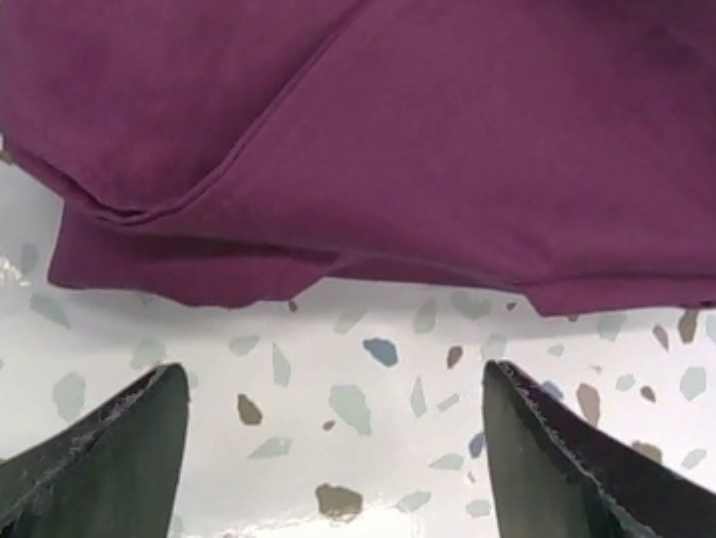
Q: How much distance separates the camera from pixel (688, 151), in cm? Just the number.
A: 27.9
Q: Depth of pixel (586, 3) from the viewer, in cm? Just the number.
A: 27.0
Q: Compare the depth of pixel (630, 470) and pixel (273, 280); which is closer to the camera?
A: pixel (630, 470)
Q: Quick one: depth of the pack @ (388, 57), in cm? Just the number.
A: 23.9
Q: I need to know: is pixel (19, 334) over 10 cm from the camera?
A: Yes
